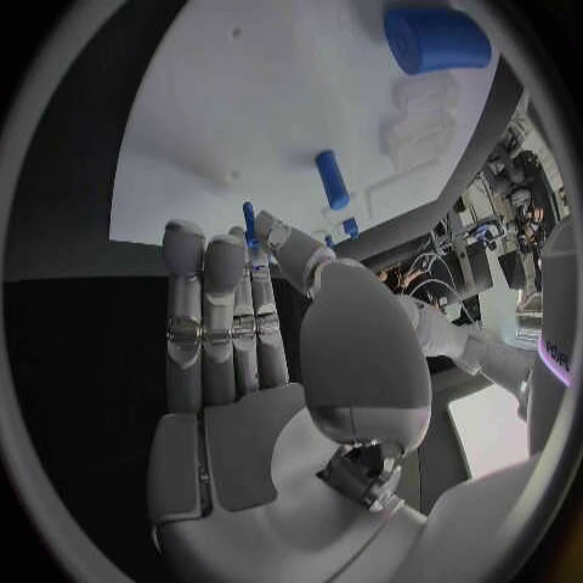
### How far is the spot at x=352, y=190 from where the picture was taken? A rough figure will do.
188 mm.

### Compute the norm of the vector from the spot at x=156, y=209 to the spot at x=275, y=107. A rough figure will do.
127 mm.

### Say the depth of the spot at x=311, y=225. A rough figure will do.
256 mm.

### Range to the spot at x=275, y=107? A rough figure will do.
77 mm.

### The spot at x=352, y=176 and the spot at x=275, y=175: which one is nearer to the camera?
The spot at x=275, y=175.

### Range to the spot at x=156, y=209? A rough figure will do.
118 mm.

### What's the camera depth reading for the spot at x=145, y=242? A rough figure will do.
156 mm.

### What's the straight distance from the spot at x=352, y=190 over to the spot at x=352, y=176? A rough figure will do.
26 mm.

